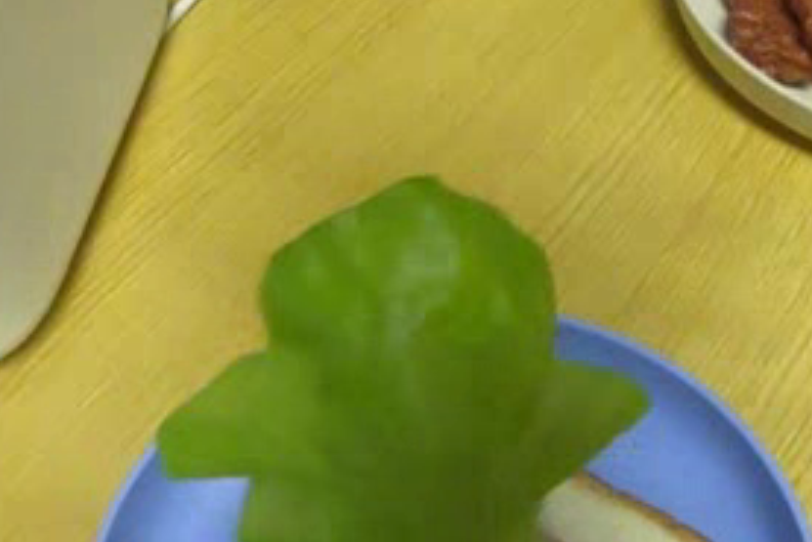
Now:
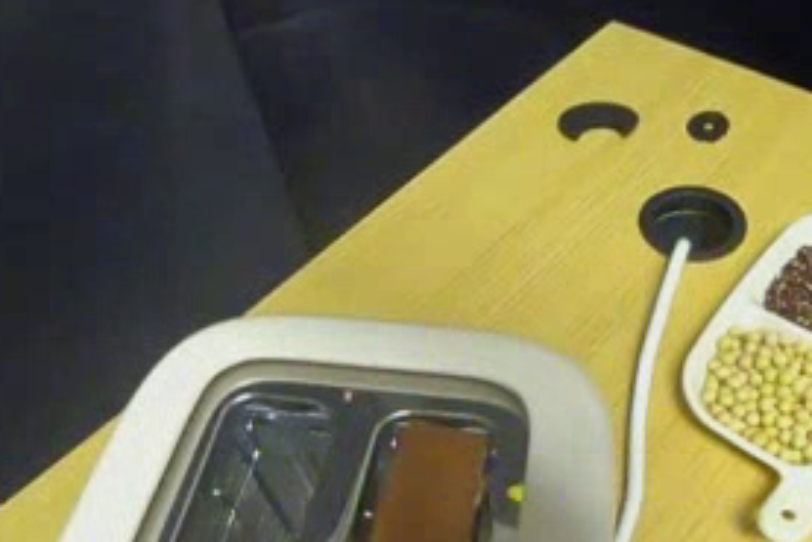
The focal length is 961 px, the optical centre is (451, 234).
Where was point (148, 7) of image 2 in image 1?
out of view
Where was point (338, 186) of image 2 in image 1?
out of view
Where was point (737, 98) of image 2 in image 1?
out of view
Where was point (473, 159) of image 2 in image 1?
out of view
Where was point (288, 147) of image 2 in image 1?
out of view
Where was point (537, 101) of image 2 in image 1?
out of view
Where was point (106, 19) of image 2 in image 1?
out of view
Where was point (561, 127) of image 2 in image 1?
out of view
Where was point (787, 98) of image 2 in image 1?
out of view
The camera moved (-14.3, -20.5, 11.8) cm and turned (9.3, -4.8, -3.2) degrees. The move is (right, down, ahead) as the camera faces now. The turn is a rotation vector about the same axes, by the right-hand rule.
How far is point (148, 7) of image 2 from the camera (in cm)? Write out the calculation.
Match in image 1: out of view, so can't triangulate
Estimated depth ≈ 78.2 cm
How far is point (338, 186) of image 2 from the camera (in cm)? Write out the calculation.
Match in image 1: out of view, so can't triangulate
Estimated depth ≈ 94.0 cm
